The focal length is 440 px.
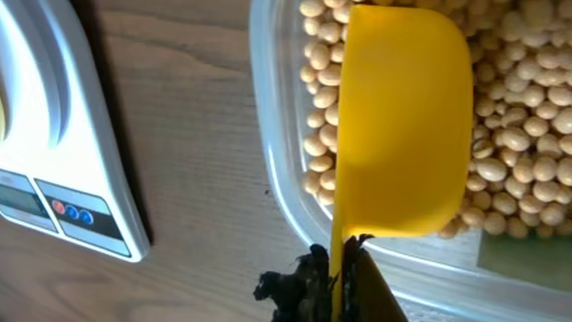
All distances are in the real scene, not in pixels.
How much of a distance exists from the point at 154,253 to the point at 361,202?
0.254 metres

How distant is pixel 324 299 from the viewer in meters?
0.077

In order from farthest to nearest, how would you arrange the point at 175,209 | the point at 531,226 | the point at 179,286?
the point at 179,286 > the point at 175,209 > the point at 531,226

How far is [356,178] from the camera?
0.101m

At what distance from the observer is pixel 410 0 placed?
0.357ft

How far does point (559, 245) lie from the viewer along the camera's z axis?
0.407 ft

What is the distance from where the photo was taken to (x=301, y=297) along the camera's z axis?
0.079 metres

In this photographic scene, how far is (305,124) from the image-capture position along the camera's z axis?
134 mm

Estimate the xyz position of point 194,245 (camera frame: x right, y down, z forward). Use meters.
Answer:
(-0.059, 0.055, 0.297)

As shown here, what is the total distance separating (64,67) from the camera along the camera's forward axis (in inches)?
9.27

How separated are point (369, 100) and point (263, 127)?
0.127ft

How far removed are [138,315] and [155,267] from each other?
0.074 m

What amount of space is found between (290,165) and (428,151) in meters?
0.047

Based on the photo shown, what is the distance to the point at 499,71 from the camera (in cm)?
11.0

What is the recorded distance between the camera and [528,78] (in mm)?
106

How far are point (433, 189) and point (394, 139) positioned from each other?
0.015 metres

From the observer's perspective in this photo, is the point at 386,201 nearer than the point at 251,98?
Yes

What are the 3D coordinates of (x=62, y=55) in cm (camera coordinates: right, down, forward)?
(-11.6, -5.5, 23.2)

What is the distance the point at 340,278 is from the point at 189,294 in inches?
10.51

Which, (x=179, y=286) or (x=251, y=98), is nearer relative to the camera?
(x=251, y=98)

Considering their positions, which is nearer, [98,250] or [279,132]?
[279,132]

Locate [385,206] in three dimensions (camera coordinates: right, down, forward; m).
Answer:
(0.024, 0.011, 0.101)

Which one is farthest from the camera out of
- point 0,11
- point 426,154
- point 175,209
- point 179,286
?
point 179,286
